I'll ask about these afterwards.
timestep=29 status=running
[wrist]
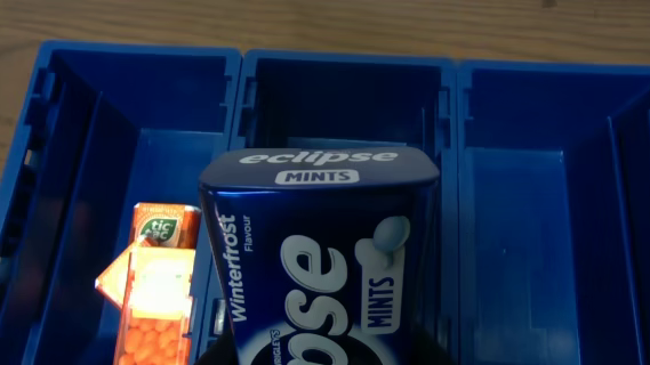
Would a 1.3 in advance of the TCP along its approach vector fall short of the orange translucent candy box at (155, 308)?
yep
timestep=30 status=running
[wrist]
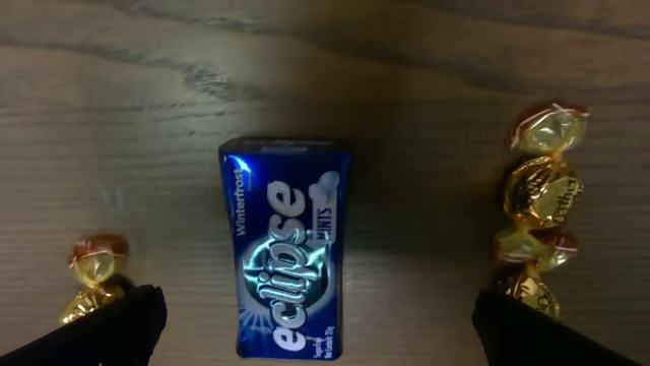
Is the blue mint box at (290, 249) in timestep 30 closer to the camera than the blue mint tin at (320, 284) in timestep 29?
nope
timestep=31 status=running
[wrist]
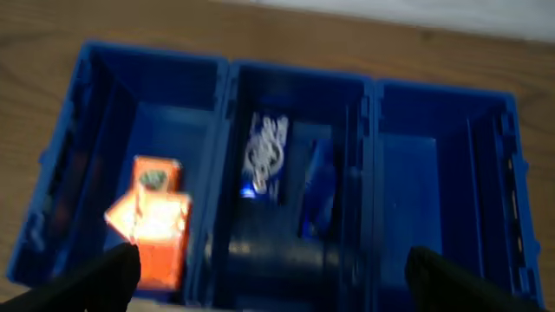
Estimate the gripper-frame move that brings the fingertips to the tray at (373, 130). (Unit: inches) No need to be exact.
2 in right, then 0 in up, then 4 in forward
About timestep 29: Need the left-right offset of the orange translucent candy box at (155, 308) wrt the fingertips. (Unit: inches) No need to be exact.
4 in left
